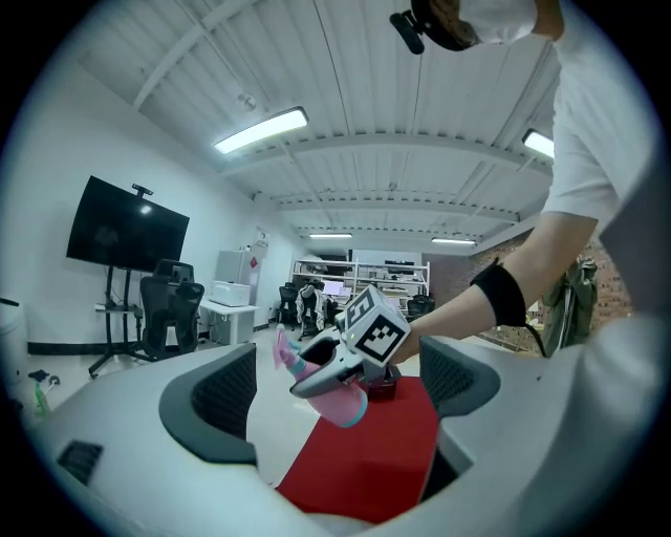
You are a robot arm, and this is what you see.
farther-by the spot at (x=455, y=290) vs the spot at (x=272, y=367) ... 8 ft
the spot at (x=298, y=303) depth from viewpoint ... 9 ft
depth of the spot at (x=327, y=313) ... 9 ft
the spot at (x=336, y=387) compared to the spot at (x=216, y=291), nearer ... The spot at (x=336, y=387)
